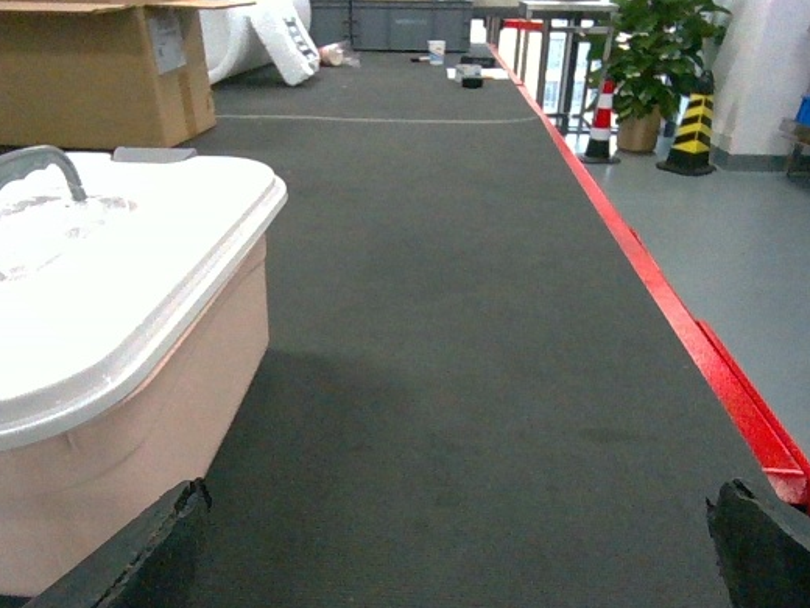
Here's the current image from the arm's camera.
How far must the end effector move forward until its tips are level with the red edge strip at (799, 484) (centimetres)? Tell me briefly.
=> 25.7 centimeters ahead.
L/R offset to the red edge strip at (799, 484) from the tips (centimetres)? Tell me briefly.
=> Roughly 26.5 centimeters right.
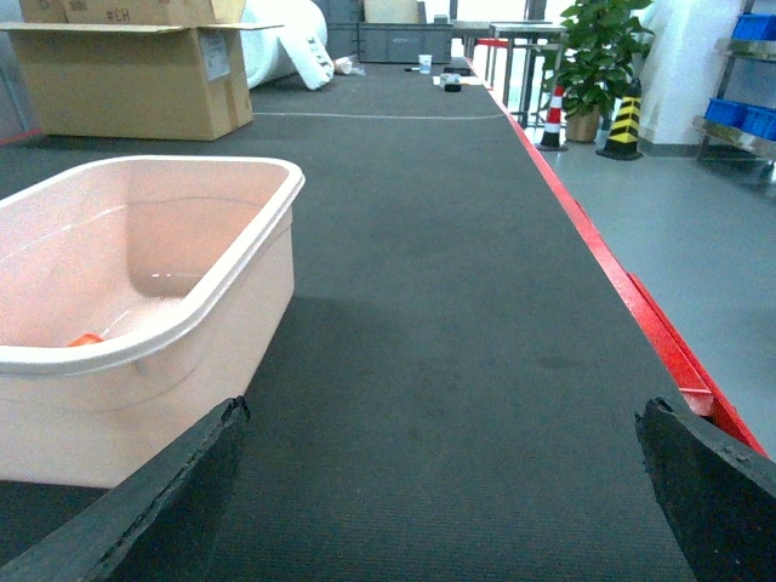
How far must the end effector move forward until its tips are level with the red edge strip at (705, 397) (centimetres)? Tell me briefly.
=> 25.9 centimeters ahead.
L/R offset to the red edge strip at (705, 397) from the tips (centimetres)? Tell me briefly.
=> Roughly 26.2 centimeters right.
